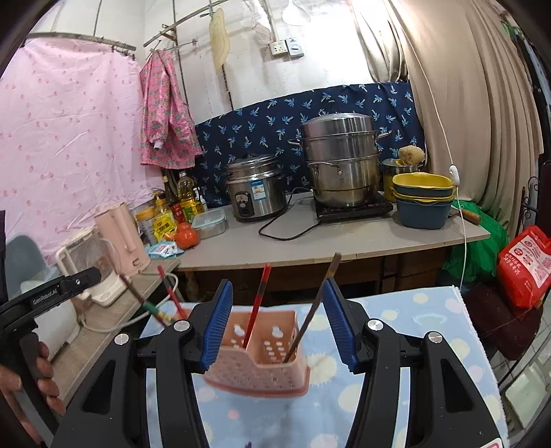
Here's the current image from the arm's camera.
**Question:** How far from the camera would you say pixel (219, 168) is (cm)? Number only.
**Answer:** 113.2

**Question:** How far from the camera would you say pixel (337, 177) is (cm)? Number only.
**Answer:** 67.0

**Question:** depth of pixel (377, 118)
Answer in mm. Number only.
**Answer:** 841

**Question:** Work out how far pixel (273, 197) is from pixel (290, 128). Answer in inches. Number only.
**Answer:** 15.2

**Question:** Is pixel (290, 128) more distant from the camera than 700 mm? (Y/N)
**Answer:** Y.

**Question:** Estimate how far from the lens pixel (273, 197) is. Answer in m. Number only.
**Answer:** 0.874

